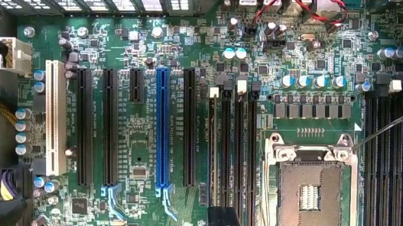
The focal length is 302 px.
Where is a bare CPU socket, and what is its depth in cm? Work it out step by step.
Location: (310, 193)
Edges: (279, 197), (339, 199)
Apparent size = sqrt((339 - 279)^2 + (199 - 197)^2) = 60 px
Real size: about 4.8 cm
Distance = focal length * real size / apparent size = 302 * 4.8 / 60 = 24.2 cm
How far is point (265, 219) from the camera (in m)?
0.238
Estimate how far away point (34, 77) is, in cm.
22.8
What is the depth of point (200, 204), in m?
0.239
